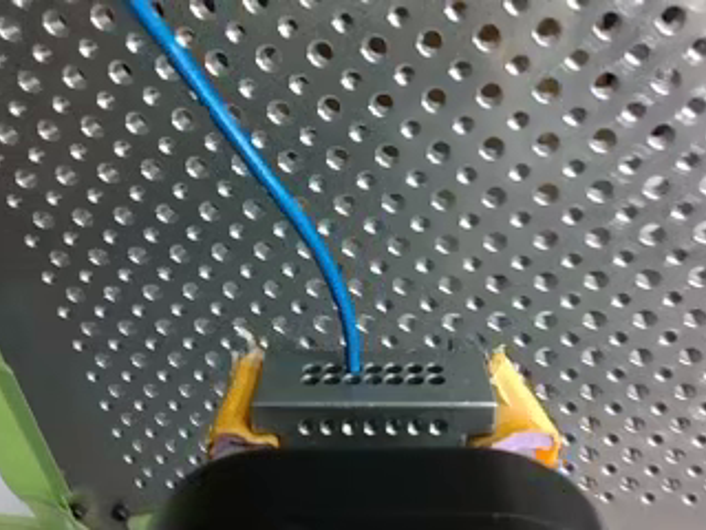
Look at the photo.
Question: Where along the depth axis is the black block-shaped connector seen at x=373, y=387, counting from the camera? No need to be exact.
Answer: Approximately 112 millimetres

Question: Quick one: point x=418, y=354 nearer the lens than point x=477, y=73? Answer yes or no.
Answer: Yes

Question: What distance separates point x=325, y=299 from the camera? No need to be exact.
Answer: Approximately 303 millimetres

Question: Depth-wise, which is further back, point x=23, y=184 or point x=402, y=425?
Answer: Point x=23, y=184

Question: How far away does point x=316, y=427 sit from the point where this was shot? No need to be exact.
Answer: Approximately 110 millimetres

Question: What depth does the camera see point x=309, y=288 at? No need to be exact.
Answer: Approximately 302 millimetres

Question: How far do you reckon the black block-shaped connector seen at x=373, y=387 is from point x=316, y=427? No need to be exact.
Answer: Approximately 12 millimetres

